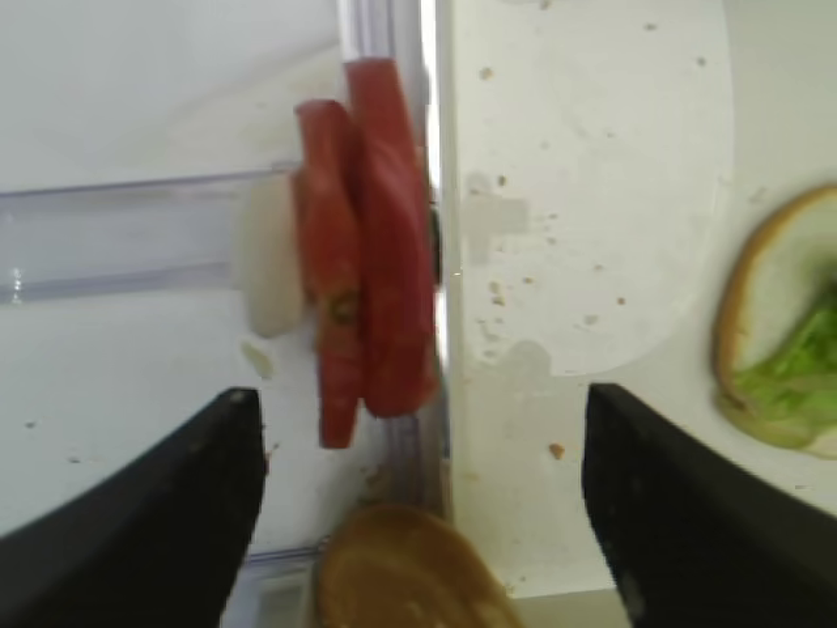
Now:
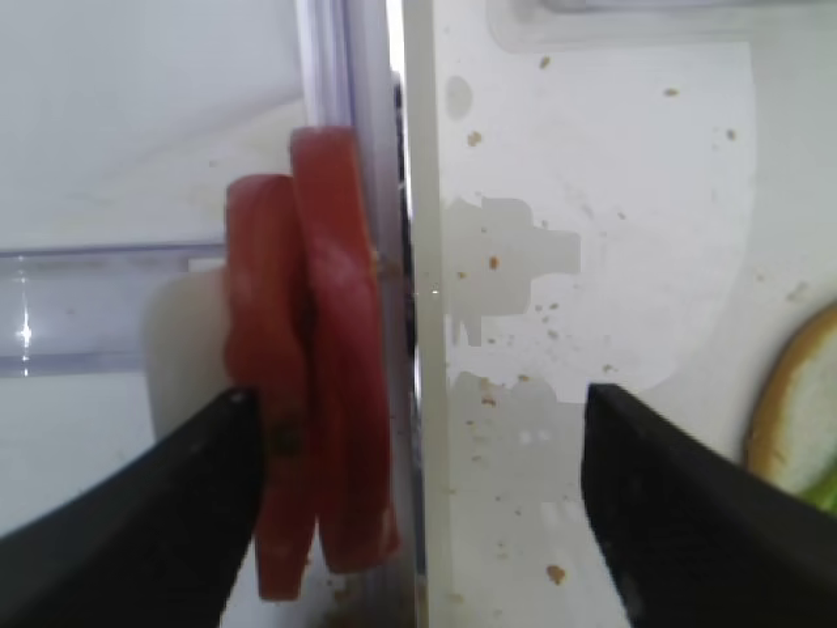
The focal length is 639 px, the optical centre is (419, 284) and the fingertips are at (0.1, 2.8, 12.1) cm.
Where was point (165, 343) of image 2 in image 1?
[253, 228]
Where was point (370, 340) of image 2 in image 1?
[414, 217]
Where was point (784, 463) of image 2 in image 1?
[747, 337]
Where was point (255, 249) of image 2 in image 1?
[325, 149]
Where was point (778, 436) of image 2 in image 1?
[743, 315]
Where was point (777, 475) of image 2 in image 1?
[743, 348]
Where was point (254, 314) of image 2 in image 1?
[326, 202]
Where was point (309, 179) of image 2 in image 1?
[365, 96]
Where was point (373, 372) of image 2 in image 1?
[418, 240]
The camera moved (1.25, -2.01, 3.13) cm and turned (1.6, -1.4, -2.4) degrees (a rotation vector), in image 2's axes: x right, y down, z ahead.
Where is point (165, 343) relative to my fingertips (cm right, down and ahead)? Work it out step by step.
Match in image 1: (253, 228)
Lens distortion: small
With the camera's turn undone = (253, 228) rotated by (-1.6, 1.4, 2.4) degrees = (272, 240)
Parallax in x = 272 - 165 = 107 px
Pixels from centre = 272 - 419 = -147 px
Depth = (focal length * move right - pixels from centre * move ahead) / parallax = (639 * 1.25 - (-147) * 3.13) / 107 = (798.75 - (-460.11)) / 107 = 1258.86 / 107 = 11.8 cm
Right of the camera = (x - centre x) * depth / focal length = (165 - 419) * 11.8 / 639 = -4.7 cm
Down from the camera = (y - centre y) * depth / focal length = (343 - 284) * 11.8 / 639 = 1.1 cm
From the fingertips = (right, down, depth) - fingertips = (-4.7, 1.1, 11.8) - (0.1, 2.8, 12.1) = (-4.8, -1.7, -0.3) cm
Between the fingers? maybe
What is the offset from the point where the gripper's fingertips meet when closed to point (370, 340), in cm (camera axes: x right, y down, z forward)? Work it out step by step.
Match in image 1: (414, 217)
Lens distortion: small
With the camera's turn undone = (414, 217) rotated by (-1.6, 1.4, 2.4) degrees = (432, 235)
Parallax in y = 235 - 340 = -105 px
Pixels from centre = 235 - 284 = -49 px
Depth = (focal length * move down - pixels from centre * move ahead) / parallax = (639 * (-2.01) - (-49) * 3.13) / (-105) = (-1284.39 - (-153.37)) / (-105) = -1131.02 / (-105) = 10.8 cm
Right of the camera = (x - centre x) * depth / focal length = (370 - 419) * 10.8 / 639 = -0.8 cm
Down from the camera = (y - centre y) * depth / focal length = (340 - 284) * 10.8 / 639 = 0.9 cm
From the fingertips = (right, down, depth) - fingertips = (-0.8, 0.9, 10.8) - (0.1, 2.8, 12.1) = (-0.9, -1.9, -1.3) cm
Between the fingers? no
